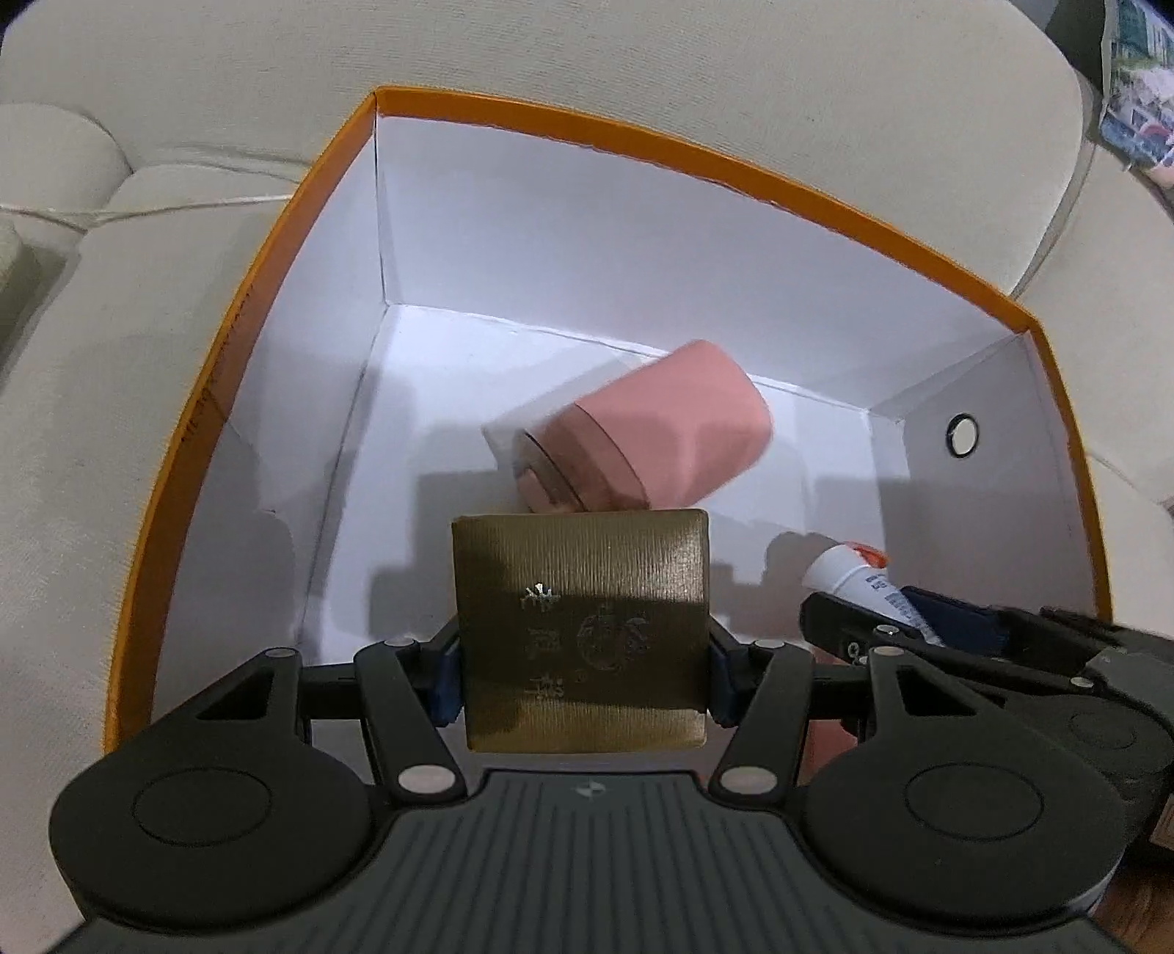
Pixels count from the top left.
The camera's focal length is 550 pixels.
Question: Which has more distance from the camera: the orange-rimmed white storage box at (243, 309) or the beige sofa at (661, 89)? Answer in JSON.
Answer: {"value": "beige sofa"}

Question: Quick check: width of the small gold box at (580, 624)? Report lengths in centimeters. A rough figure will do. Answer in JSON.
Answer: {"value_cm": 6}

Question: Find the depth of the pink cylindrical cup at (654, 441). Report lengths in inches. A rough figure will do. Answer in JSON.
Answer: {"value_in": 8}

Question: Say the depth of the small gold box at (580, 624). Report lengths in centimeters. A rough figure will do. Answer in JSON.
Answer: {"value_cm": 13}

